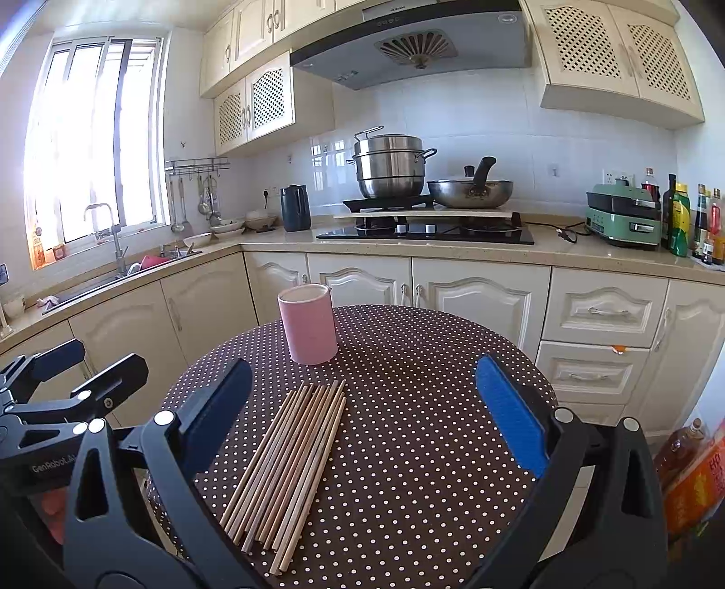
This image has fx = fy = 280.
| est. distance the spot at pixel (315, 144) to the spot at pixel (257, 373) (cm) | 148.0 |
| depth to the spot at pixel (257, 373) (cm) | 41.2 |
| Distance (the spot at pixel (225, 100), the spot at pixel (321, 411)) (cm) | 188.0 |
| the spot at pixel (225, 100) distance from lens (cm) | 136.8 |
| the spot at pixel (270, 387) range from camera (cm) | 37.5 |
